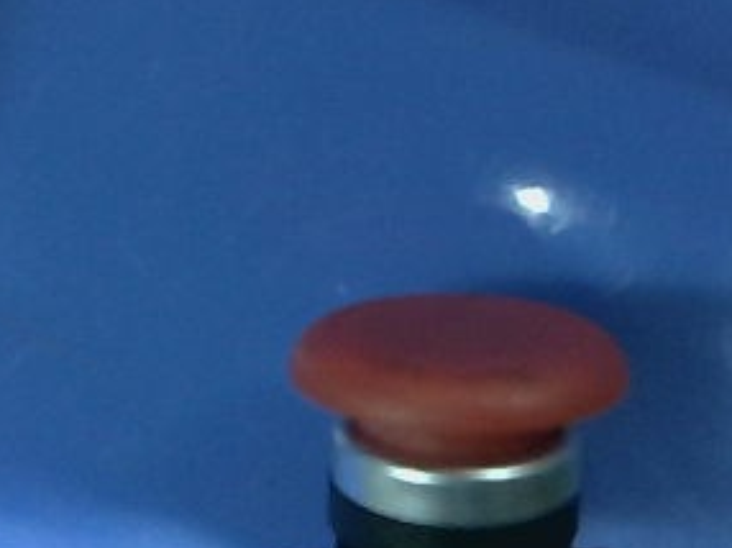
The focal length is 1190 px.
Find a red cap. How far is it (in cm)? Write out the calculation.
Position in the image: (449, 380)
Endpoints: (293, 381), (625, 381)
Size in the image = 625 - 293 = 332 px
True size: about 3.7 cm
Depth = focal length * true size / size in the image = 1190 * 3.7 / 332 = 13.3 cm
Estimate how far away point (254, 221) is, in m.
0.166
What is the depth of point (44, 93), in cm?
16.2
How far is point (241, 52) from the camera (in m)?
0.161
